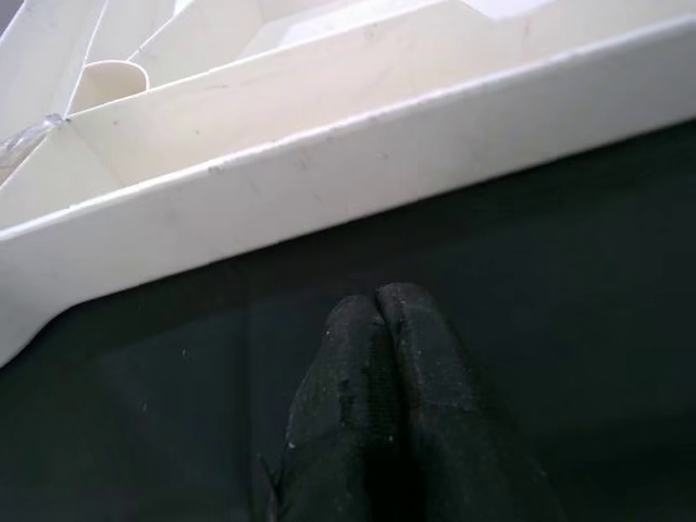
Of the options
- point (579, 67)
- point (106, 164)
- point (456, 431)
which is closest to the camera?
point (456, 431)

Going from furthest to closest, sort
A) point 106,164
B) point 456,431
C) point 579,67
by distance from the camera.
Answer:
point 106,164
point 579,67
point 456,431

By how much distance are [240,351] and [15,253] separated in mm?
63

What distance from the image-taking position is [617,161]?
12.6 centimetres

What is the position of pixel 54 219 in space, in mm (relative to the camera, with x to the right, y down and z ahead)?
(-73, -10, 108)

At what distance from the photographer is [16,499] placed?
111 mm

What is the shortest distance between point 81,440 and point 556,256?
134mm

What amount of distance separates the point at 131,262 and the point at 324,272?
5.5cm

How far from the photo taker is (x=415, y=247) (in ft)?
0.41

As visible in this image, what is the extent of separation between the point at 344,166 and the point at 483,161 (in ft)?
0.13

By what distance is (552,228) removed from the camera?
119mm

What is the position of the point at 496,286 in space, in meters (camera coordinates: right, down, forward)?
(0.037, 0.007, 0.113)

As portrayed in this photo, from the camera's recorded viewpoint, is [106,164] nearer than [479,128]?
No

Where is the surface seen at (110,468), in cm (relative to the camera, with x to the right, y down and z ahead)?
(-6.2, 5.3, 11.1)

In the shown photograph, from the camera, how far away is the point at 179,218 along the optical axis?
11.6 centimetres

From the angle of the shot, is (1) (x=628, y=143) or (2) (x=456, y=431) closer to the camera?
(2) (x=456, y=431)

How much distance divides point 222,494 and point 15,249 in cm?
8.0

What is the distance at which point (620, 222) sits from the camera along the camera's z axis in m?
0.12

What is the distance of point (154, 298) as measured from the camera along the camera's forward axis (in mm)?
137

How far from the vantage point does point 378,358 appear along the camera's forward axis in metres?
0.07

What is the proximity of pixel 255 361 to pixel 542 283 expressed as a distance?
0.08 metres

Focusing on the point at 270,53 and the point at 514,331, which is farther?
the point at 270,53

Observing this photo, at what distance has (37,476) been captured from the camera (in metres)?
0.11
